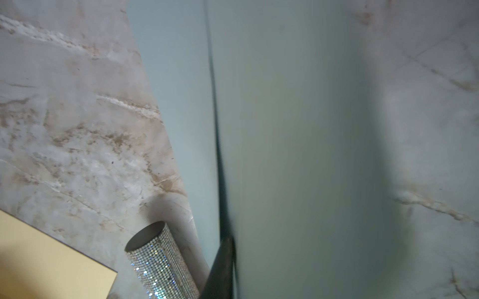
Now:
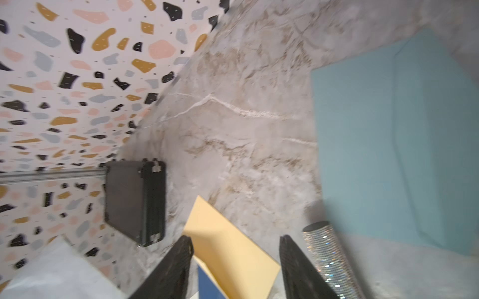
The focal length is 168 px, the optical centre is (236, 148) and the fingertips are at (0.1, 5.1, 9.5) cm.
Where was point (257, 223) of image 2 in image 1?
[78, 227]
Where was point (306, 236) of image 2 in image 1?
[131, 256]
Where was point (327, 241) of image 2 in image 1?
[158, 256]
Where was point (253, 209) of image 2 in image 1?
[67, 209]
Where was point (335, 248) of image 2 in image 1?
[168, 260]
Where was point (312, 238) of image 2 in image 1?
[138, 257]
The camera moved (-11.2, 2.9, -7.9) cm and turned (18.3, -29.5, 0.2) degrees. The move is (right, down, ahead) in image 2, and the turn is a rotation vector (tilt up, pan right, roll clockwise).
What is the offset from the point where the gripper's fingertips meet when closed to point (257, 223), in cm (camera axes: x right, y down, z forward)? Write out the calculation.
In image 1: (78, 227)
Lens distortion: small
With the camera's turn undone = (78, 227) rotated by (-18.3, 29.5, -0.2) degrees = (181, 270)
Disparity in x = 181 − 257 = -76 px
Pixels from centre = 181 − 236 = -55 px
Depth = (focal length × move right − pixels from centre × move ahead) ÷ disparity = (168 × (-11.2) − (-55) × (-7.9)) ÷ (-76) = (-1881.6 − 434.5) ÷ (-76) = -2316.1 ÷ (-76) = 30.5 cm
Right of the camera ≈ 4.0 cm
Down from the camera ≈ 12.8 cm
Offset = (right, down, depth) − fingertips = (4.0, 12.8, 30.5) − (0.1, 5.1, 9.5) = (3.9, 7.7, 21.0) cm
Would the fingertips close on that exact spot? no
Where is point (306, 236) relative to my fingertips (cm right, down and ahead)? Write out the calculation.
In image 1: (131, 256)
Lens distortion: small
With the camera's turn undone = (131, 256) rotated by (-18.3, 29.5, -0.2) degrees = (216, 322)
Disparity in x = 216 − 306 = -90 px
Pixels from centre = 216 − 236 = -20 px
Depth = (focal length × move right − pixels from centre × move ahead) ÷ disparity = (168 × (-11.2) − (-20) × (-7.9)) ÷ (-90) = (-1881.6 − 158) ÷ (-90) = -2039.6 ÷ (-90) = 22.7 cm
Right of the camera ≈ 9.5 cm
Down from the camera ≈ 11.1 cm
Offset = (right, down, depth) − fingertips = (9.5, 11.1, 22.7) − (0.1, 5.1, 9.5) = (9.4, 6.0, 13.2) cm
Would the fingertips close on that exact spot? no
